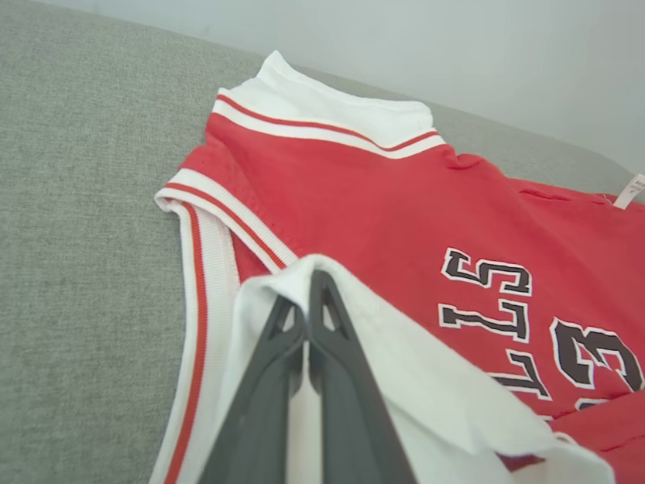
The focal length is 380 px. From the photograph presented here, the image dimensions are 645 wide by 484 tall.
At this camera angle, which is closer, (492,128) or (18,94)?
(18,94)

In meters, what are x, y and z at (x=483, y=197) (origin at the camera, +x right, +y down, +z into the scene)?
(0.104, -0.029, 0.246)

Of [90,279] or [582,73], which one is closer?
[90,279]

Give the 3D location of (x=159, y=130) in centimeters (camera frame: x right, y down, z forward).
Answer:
(-8.1, -5.6, 18.4)

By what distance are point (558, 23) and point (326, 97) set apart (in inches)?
16.78

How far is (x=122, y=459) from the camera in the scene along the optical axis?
100 mm

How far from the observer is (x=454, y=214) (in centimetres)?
22.6

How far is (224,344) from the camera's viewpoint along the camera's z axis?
13.1 centimetres

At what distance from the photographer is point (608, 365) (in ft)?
0.696

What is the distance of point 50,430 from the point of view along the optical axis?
0.097 meters

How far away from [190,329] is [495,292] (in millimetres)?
163

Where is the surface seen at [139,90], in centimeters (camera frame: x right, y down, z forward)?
(-9.8, -8.1, 19.8)

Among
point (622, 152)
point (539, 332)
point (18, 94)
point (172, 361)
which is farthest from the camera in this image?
point (622, 152)

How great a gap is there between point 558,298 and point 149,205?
235 millimetres

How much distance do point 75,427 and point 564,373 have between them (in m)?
0.222

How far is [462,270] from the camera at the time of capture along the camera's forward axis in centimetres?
20.4

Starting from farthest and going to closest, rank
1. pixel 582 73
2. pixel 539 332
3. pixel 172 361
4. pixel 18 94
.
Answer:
pixel 582 73 > pixel 539 332 > pixel 18 94 > pixel 172 361

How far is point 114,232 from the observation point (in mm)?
141

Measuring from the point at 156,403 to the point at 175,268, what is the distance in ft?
0.168

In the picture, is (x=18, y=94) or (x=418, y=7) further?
(x=418, y=7)

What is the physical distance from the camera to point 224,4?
0.371 metres

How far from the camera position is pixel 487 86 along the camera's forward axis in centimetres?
54.5

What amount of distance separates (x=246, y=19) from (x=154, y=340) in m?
0.373
